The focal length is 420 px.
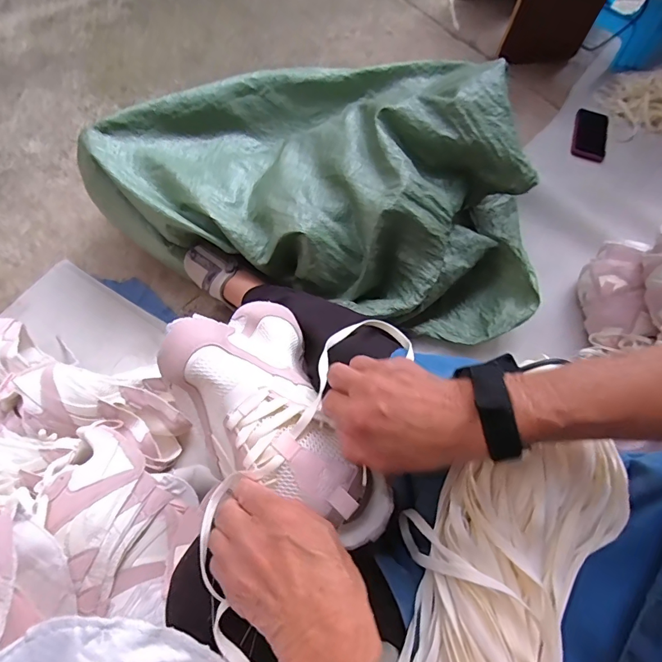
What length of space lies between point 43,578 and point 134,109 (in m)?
0.71

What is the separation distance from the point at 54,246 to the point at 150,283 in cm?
23.5

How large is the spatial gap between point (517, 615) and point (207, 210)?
661mm

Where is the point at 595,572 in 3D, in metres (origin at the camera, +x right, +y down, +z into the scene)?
(0.189, 0.172, 0.296)

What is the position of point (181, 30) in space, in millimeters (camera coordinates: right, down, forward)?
(-459, -921, 1274)

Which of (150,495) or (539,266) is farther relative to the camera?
(539,266)

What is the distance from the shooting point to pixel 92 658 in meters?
0.22

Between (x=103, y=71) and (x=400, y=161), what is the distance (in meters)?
1.00

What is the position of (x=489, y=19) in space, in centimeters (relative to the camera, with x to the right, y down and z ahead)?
(50.9, -99.8, 133.1)

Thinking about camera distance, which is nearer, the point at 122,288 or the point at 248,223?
the point at 248,223

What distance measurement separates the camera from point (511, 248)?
0.80 metres

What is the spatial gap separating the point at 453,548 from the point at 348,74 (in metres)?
0.88

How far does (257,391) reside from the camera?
35.1 centimetres

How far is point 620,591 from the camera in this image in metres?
0.28

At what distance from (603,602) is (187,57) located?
4.942 ft

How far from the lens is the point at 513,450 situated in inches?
10.80

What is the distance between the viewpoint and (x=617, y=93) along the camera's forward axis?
3.794 feet

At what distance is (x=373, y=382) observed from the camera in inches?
11.77

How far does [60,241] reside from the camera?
886 mm

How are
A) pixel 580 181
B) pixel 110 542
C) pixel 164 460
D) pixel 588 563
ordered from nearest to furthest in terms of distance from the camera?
pixel 588 563 < pixel 110 542 < pixel 164 460 < pixel 580 181

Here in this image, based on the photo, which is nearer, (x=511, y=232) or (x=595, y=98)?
(x=511, y=232)

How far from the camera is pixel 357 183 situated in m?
0.70

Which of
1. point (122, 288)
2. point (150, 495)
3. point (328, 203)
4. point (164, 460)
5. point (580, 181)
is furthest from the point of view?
point (580, 181)
